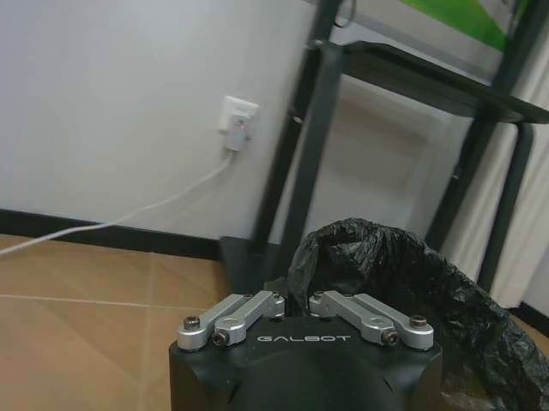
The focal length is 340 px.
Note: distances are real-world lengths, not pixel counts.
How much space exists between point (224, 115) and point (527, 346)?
0.734 meters

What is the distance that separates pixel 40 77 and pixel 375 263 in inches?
30.48

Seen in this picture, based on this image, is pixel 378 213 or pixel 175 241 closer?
pixel 175 241

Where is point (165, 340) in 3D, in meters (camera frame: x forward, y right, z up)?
(0.602, -0.197, -0.233)

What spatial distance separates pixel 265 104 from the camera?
2.750 feet

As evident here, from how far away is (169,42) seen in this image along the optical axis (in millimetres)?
732

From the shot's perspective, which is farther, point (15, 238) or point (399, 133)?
point (399, 133)

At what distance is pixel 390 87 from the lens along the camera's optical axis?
2.657ft

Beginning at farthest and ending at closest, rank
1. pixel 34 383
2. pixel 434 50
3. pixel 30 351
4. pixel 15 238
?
pixel 434 50 → pixel 15 238 → pixel 30 351 → pixel 34 383

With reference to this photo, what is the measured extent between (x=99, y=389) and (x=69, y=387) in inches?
1.51

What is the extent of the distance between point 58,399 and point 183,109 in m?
0.600

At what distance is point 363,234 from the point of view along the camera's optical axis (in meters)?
0.249

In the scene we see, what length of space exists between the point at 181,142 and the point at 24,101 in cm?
32.3

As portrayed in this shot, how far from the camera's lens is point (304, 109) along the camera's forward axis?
0.721 metres

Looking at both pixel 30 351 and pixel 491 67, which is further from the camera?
pixel 491 67

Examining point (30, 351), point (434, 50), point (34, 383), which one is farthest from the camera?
point (434, 50)

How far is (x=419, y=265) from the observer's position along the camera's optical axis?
0.850ft

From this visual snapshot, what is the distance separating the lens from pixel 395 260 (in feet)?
0.859

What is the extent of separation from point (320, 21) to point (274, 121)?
0.253m

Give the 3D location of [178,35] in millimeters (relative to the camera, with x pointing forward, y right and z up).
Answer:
(733, -212, 382)

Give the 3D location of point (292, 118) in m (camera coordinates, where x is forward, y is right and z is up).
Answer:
(0.720, 0.036, 0.195)

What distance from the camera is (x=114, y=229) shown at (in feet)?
2.723

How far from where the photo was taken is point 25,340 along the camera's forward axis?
1.685ft
